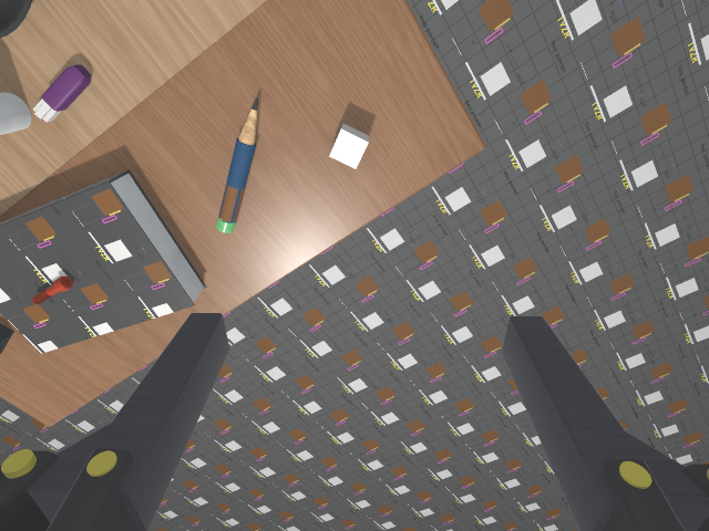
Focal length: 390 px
To get my fingers lined up with the plug at (x=62, y=92), which way and how far do I move sideways? Report lengths in inches.
Answer:
8.7 to the left
To get my fingers lined up with the marker at (x=238, y=173), which way and how far do I move sideways? Report lengths in inches.
Answer:
4.0 to the left
To get my fingers lined up with the book at (x=100, y=262), which way and how far do I move sideways? Report lengths in inches.
Answer:
9.0 to the left
To get my fingers lined up with the cube at (x=349, y=146), which way and how far do I move sideways? Report lengths in inches.
Answer:
0.5 to the left
To get my fingers lined up with the bolt at (x=57, y=288), which way and how far do I move sideways? Report lengths in inches.
Answer:
10.4 to the left
To get my fingers lined up with point (x=291, y=38), which way and how far do I move sideways? Report lengths in inches.
Answer:
2.1 to the left
In this wrist-cam shot, is point (x=311, y=208) on the left or the right side of the fingers?
Answer:
left
